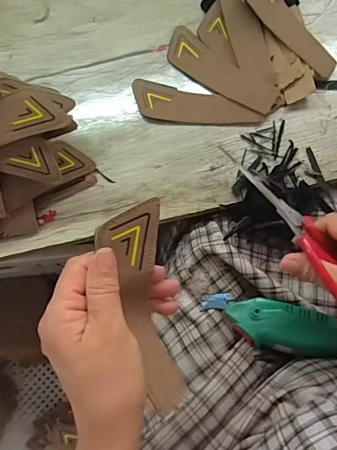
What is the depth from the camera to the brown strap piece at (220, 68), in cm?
47.5
